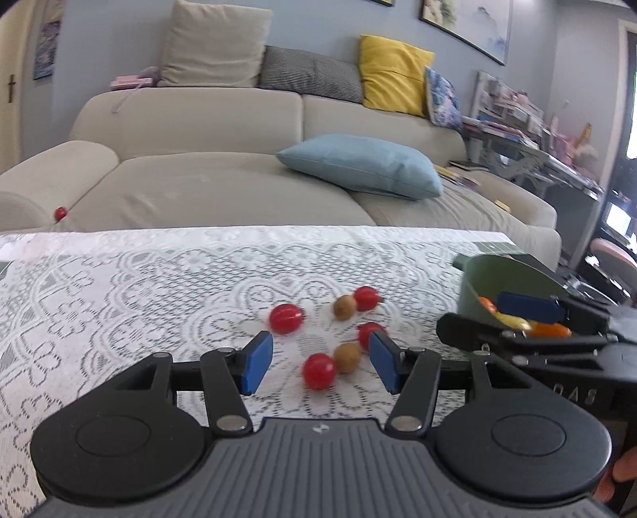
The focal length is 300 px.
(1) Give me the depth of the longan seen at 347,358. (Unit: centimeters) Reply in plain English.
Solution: In camera coordinates, the longan seen at 347,358 has a depth of 25.0 cm.
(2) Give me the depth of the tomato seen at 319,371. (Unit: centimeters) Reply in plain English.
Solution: In camera coordinates, the tomato seen at 319,371 has a depth of 22.9 cm.
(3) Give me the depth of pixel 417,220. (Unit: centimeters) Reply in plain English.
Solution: In camera coordinates, pixel 417,220 has a depth of 69.7 cm.
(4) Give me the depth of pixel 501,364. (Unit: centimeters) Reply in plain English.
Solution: In camera coordinates, pixel 501,364 has a depth of 8.1 cm.
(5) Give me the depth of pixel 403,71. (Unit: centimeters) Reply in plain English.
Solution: In camera coordinates, pixel 403,71 has a depth of 120.8 cm.
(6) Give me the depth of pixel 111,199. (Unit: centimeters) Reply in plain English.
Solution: In camera coordinates, pixel 111,199 has a depth of 51.7 cm.
